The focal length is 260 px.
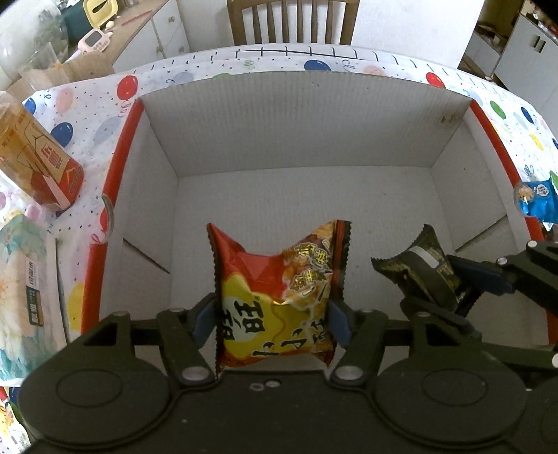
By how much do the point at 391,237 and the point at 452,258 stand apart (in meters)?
0.081

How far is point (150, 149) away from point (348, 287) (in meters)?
0.190

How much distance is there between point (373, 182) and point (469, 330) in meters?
0.190

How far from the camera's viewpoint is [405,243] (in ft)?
0.704

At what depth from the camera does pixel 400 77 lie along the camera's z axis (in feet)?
1.027

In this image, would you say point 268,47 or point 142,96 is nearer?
point 142,96

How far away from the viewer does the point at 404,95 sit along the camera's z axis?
0.163 metres

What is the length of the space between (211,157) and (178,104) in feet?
0.207

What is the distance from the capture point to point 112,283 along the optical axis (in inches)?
4.68

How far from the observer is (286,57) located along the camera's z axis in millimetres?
322

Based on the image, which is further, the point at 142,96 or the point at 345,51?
the point at 345,51

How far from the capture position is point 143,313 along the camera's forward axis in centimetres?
15.0

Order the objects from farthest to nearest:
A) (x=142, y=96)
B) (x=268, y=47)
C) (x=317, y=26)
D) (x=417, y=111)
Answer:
(x=317, y=26), (x=268, y=47), (x=417, y=111), (x=142, y=96)

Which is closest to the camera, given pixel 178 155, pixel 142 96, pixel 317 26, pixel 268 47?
pixel 142 96

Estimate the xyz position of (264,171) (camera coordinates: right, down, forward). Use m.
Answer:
(-0.009, -0.063, 0.242)

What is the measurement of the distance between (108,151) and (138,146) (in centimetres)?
16.8

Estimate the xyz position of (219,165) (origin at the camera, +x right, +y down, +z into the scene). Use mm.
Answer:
(-50, -67, 231)

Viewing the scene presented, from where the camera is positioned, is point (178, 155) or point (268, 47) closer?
point (178, 155)

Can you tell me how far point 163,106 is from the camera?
163mm

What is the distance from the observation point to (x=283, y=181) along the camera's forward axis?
0.238 metres

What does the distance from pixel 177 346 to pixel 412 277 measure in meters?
0.132

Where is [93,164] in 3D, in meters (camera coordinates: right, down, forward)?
(-0.227, -0.092, 0.259)

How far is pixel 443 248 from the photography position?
0.211 meters
